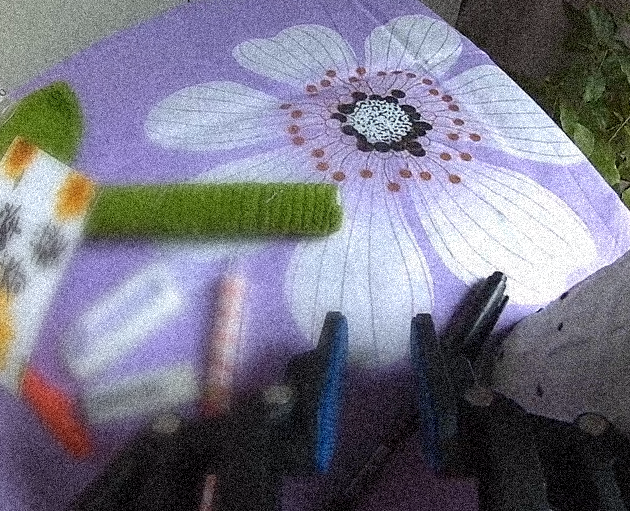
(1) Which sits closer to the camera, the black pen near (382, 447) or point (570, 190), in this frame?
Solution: the black pen near (382, 447)
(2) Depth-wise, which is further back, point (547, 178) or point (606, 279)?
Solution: point (547, 178)
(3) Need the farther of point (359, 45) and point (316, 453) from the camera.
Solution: point (359, 45)
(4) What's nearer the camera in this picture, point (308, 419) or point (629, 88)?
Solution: point (308, 419)
